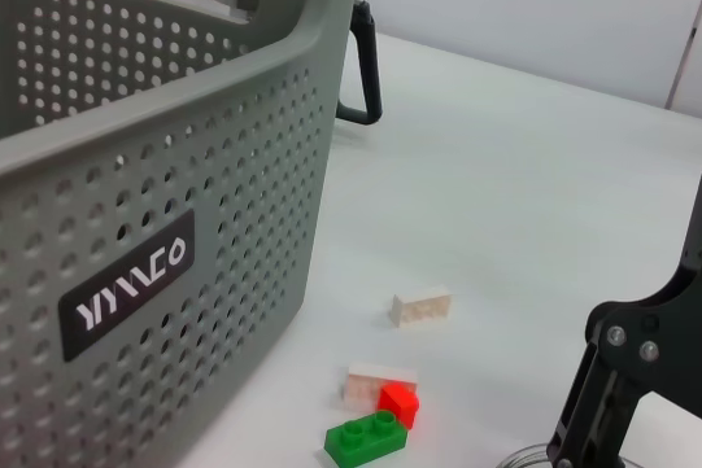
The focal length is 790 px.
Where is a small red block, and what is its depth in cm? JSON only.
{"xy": [399, 399], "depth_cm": 33.7}
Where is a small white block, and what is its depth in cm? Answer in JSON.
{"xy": [427, 305], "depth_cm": 41.7}
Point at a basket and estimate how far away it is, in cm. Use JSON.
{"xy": [156, 209], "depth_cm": 22.7}
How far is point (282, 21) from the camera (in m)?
0.38
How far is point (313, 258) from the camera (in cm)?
45.6
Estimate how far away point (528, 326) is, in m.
0.43
